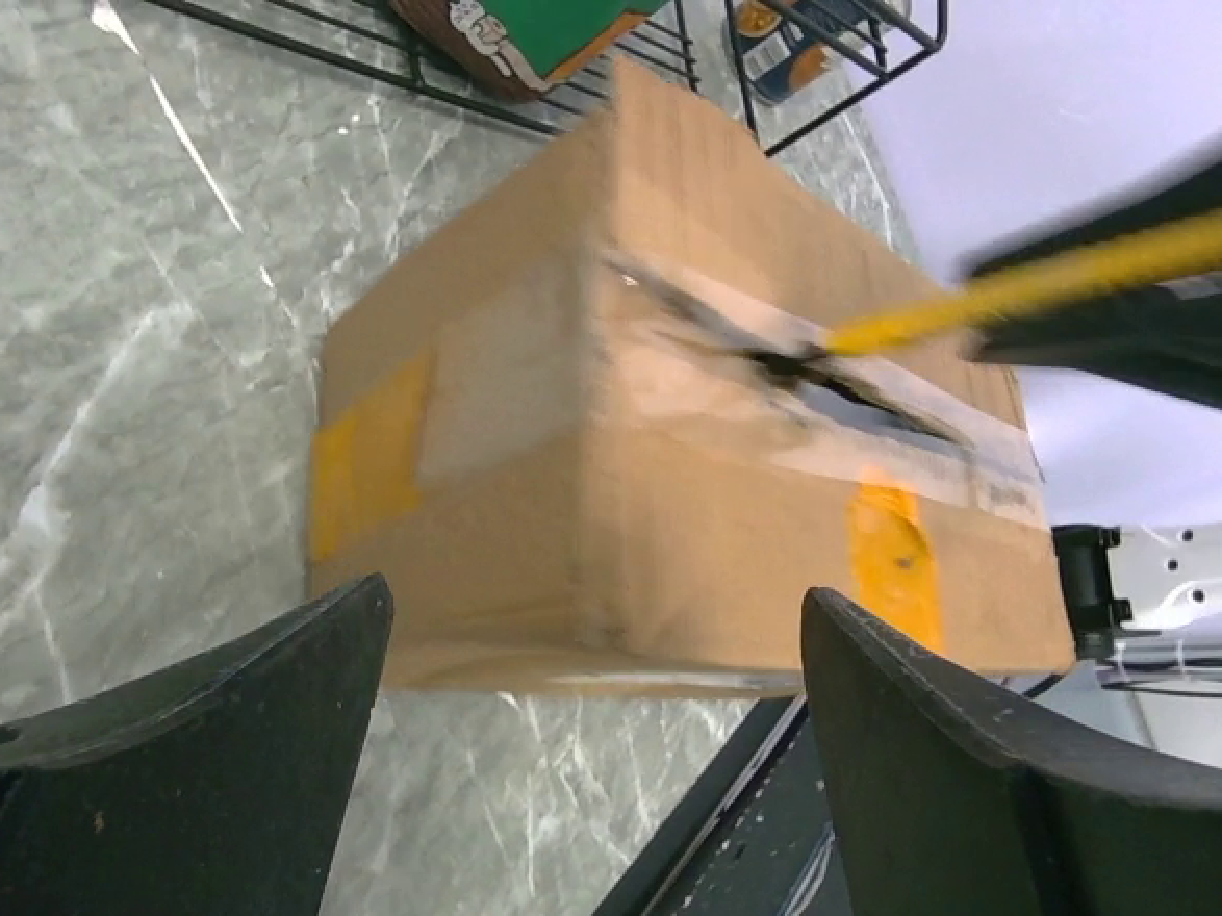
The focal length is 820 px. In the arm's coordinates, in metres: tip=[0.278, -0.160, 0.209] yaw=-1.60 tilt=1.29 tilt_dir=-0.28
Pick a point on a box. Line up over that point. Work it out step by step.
Box: at (592, 509)
Spot straight below the gripper: (246, 678)
Offset right in the image ~ 0.014 m
Offset up in the image ~ 0.025 m
Image right, in the arm's axes = (cos(yaw), sin(yaw)) = (cos(-1.60), sin(-1.60)) = (-0.029, -1.000)
Image up, in the arm's axes = (-sin(yaw), cos(yaw)) = (1.000, -0.029)
Move = offset right * image right + offset up * image up = 0.014 * (-0.029, -1.000) + 0.025 * (1.000, -0.029) = (0.025, -0.015) m
Target = tip + move = (0.278, -0.160) + (0.025, -0.015) = (0.303, -0.175) m
Length of the move = sqrt(0.025**2 + (-0.015)**2) = 0.029 m
Lined up before the move (within 0.02 m)? 0.029 >= 0.02, so no
